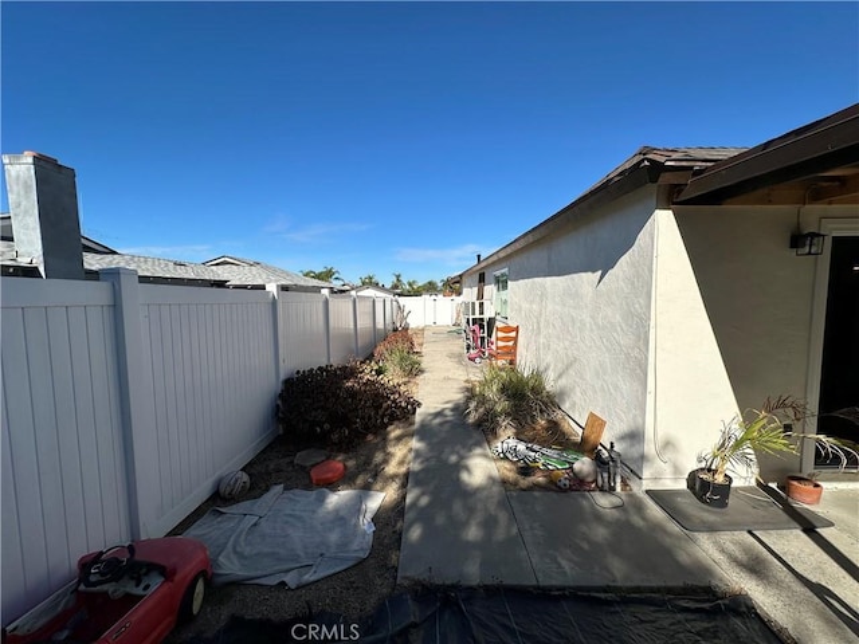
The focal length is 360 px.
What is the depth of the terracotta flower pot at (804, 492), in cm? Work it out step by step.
Edge pixels: (785, 490), (823, 490)
Physical size ~ 33.2 cm
Size in the image = 823 - 785 = 38 px
Depth = focal length * physical size / size in the image = 360 * 33.2 / 38 = 314.5 cm
